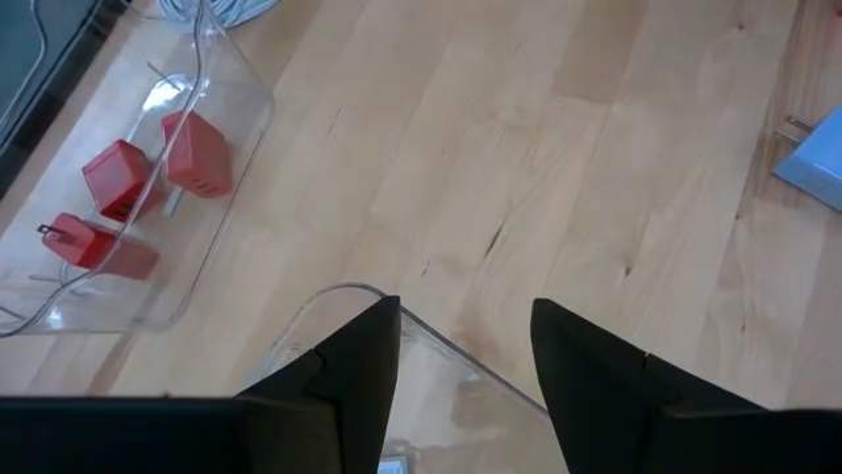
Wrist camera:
**Question:** gripper has to go left to reach the red block at pixel (200, 156)? Answer yes or no.
**Answer:** yes

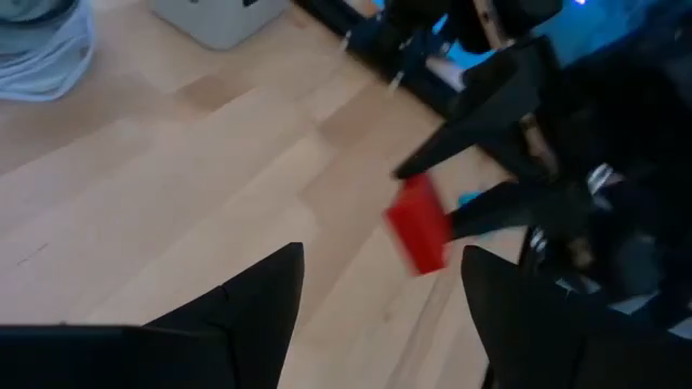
**Question:** gripper has to go left to reach the red block? Answer yes or no.
**Answer:** no

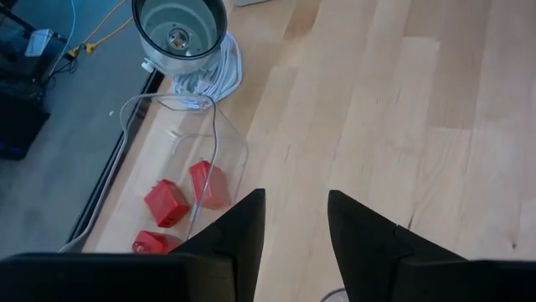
**Question:** gripper has to go left to reach the red block at pixel (164, 200)? Answer yes or no.
**Answer:** yes

